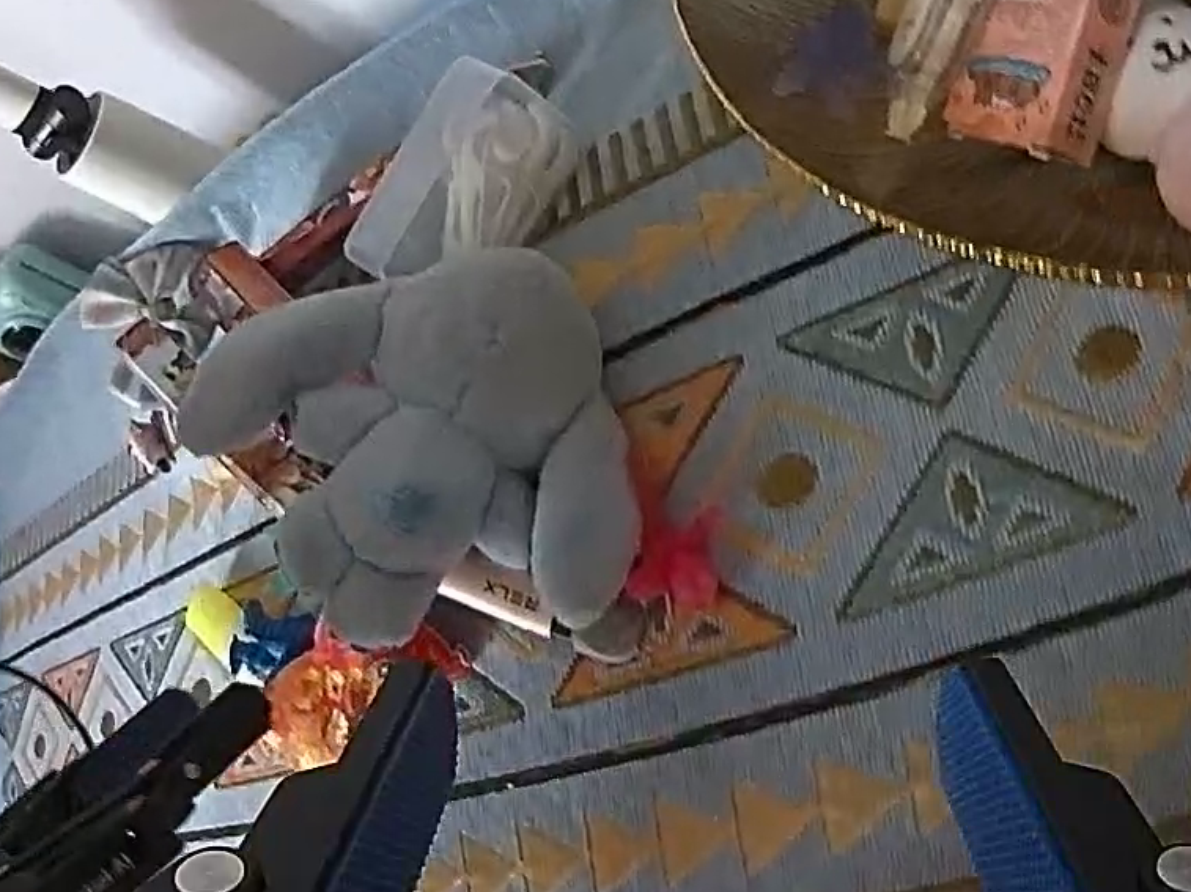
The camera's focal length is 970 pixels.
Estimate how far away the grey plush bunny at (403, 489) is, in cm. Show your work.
Physical size ≈ 10.8 cm
Edges: (281, 522), (622, 432)
Size in pixels = √((622 - 281)² + (522 - 432)²) = 353 px
Depth = focal length × physical size / size in pixels = 970 × 10.8 / 353 = 29.7 cm
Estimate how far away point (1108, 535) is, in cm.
23.4
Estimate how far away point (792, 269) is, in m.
0.306
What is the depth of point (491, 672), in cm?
31.9
